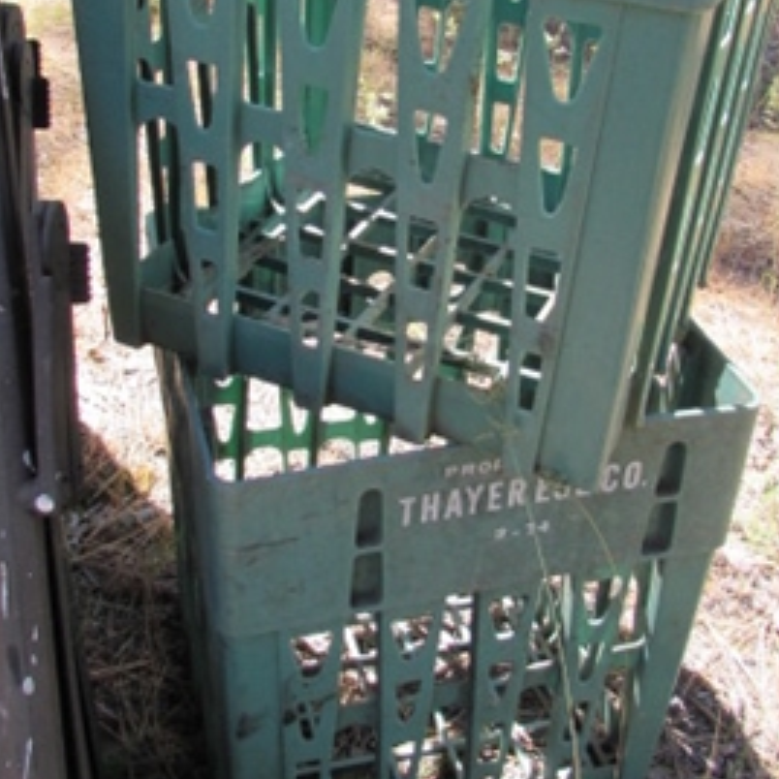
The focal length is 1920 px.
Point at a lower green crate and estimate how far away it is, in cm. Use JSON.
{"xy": [431, 617], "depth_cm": 108.5}
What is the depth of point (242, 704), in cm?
105.6
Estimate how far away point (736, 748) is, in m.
1.297
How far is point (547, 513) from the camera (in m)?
1.056
